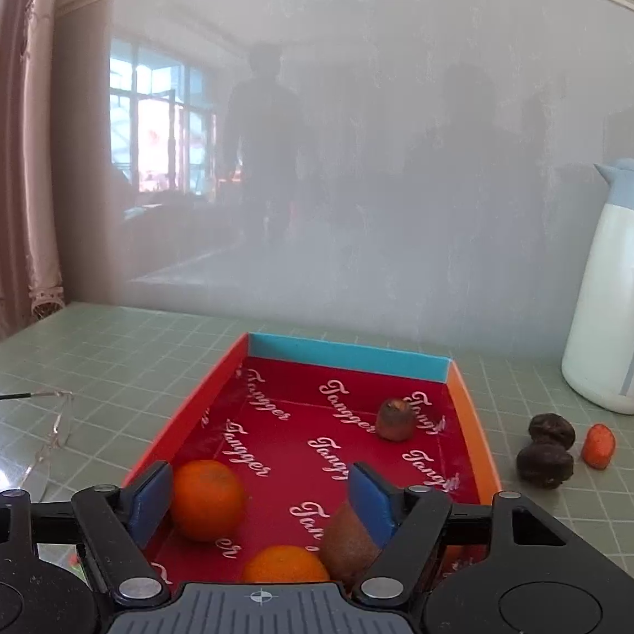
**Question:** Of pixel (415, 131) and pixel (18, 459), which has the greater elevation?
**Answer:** pixel (415, 131)

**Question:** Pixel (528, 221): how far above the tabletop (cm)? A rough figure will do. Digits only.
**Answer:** 16

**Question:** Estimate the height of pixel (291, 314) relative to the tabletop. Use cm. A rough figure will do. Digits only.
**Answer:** 0

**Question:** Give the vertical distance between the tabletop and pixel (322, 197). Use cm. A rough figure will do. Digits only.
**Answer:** 15

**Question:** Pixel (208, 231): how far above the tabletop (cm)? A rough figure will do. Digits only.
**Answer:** 10

